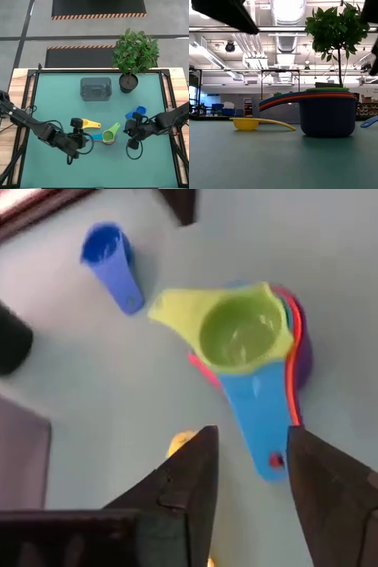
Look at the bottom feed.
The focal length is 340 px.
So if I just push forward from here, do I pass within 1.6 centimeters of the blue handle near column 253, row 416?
nope
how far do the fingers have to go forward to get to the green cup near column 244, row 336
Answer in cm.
15.4 centimeters along the approach axis.
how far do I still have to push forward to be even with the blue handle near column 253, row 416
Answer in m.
Around 0.090 meters to go.
